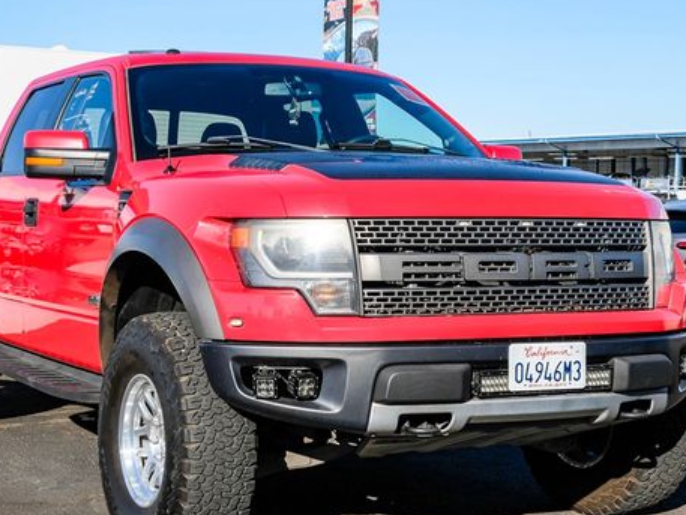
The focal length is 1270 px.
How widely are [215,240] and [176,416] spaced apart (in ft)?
1.99

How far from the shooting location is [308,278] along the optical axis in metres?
4.14

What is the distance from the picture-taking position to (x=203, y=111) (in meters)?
5.51

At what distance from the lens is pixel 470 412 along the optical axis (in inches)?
164

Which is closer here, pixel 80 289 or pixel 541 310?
pixel 541 310

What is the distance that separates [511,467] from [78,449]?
2254mm

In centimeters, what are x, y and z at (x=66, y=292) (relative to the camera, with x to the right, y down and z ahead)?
(-122, 15, 554)

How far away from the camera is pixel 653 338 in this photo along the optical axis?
458cm

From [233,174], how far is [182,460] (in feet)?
3.35

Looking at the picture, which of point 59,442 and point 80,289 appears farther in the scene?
point 59,442

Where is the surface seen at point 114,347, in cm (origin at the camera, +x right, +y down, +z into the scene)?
(-86, 34, 473)

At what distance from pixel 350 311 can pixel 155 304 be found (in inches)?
41.3

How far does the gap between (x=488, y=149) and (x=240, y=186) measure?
2080 millimetres

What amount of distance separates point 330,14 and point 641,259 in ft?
37.4

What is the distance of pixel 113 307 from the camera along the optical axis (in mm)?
5076

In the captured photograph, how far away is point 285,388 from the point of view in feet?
13.7

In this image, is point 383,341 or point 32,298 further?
point 32,298

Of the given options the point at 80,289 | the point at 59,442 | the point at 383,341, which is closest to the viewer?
the point at 383,341

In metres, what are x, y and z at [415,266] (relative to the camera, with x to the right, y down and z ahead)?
(0.24, 0.03, 4.21)

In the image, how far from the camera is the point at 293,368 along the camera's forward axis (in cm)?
411

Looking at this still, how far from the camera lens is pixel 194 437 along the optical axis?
166 inches

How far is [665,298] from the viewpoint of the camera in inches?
188

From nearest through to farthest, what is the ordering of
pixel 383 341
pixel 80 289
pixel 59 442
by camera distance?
pixel 383 341 → pixel 80 289 → pixel 59 442
